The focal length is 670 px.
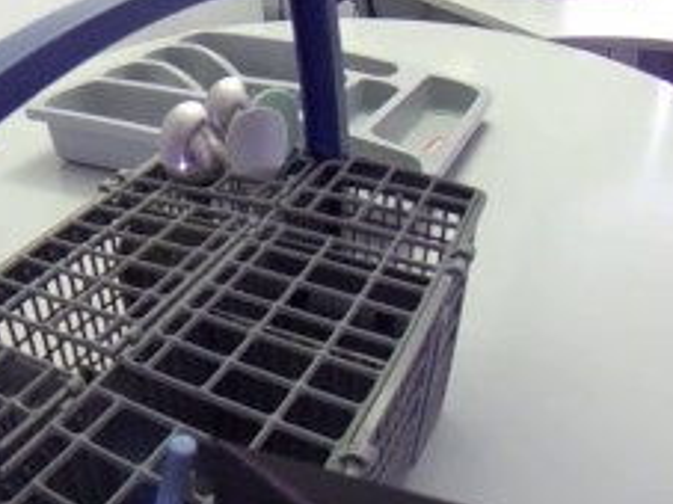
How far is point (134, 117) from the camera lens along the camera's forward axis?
601mm

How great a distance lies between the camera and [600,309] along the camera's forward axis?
41.4 cm

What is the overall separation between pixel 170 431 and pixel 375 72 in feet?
1.915

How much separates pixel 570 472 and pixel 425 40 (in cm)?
74.5

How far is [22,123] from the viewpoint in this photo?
2.197 feet

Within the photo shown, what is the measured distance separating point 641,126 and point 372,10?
0.956 metres

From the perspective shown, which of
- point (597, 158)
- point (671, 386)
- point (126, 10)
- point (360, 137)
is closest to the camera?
point (126, 10)

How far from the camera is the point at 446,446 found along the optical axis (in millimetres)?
318

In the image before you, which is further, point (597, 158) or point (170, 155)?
point (597, 158)

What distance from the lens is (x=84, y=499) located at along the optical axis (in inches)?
5.83

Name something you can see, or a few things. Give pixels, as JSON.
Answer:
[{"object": "blue-handled utensil", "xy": [173, 502]}]

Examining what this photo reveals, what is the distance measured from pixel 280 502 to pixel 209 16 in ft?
4.193

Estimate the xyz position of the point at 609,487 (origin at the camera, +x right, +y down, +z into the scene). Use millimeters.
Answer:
(140, 108, 296)

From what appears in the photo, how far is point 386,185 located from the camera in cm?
27.7

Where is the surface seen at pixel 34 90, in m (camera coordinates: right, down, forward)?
(-0.059, -0.034, 0.123)

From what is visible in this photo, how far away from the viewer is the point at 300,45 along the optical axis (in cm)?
26.6

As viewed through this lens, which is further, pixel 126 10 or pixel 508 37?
pixel 508 37

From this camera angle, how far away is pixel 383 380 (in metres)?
0.181
